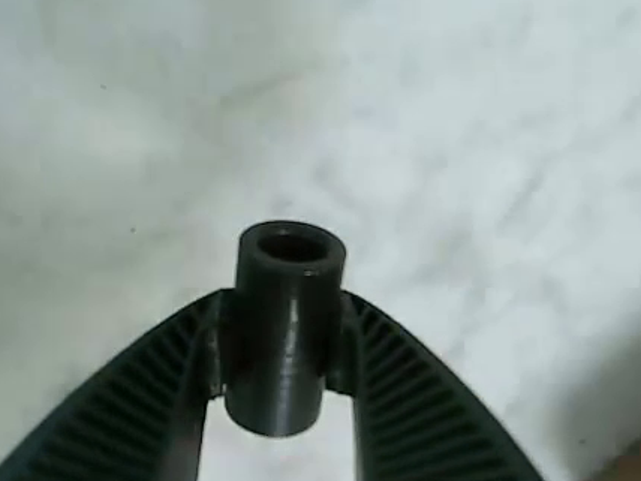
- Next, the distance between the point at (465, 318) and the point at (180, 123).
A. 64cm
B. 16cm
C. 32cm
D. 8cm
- D
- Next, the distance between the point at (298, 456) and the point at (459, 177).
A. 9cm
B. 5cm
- A
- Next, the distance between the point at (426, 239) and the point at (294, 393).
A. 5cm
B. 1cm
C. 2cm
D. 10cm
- A
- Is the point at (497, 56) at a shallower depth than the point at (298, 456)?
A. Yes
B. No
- A
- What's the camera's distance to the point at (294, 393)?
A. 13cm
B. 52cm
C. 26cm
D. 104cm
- A
